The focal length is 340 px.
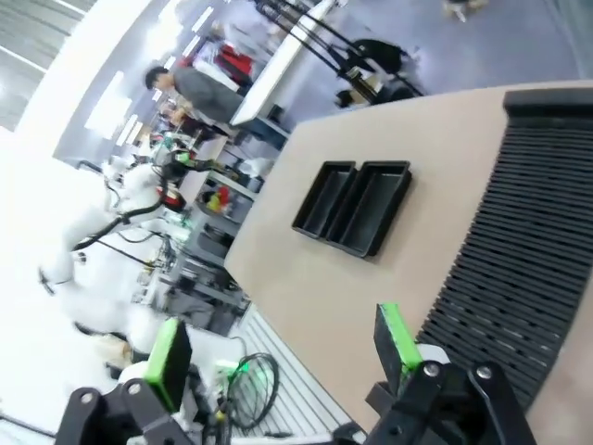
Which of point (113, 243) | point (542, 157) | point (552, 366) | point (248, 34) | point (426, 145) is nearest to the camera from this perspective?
point (552, 366)

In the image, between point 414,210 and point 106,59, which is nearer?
point 414,210

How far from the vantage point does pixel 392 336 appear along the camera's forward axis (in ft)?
0.368

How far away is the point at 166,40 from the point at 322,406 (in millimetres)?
5870

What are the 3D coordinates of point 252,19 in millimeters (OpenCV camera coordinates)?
(-771, -3601, 4927)

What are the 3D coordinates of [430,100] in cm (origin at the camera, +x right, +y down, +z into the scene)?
(27.6, -26.8, 62.6)

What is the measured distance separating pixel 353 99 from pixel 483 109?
7.364 ft

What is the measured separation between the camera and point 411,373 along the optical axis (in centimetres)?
9.5

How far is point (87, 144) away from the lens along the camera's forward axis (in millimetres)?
4553

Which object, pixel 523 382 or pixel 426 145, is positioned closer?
pixel 523 382

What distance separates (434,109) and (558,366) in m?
0.523

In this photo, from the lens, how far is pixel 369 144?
0.752 metres

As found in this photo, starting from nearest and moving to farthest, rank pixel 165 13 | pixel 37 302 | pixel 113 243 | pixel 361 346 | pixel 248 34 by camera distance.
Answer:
pixel 361 346 → pixel 113 243 → pixel 37 302 → pixel 165 13 → pixel 248 34

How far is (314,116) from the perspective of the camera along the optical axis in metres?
3.447

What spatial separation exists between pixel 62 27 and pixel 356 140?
14.291 ft

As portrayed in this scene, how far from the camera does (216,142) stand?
2649 millimetres

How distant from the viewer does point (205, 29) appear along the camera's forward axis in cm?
477.0

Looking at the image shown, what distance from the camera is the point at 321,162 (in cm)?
90.3

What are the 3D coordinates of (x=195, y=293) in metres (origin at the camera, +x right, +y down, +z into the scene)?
(-0.915, 0.573, 2.896)

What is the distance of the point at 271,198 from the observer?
42.75 inches

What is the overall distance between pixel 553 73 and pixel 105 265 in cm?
340.0

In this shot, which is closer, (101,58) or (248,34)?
(101,58)

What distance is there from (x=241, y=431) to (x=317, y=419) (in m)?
0.330
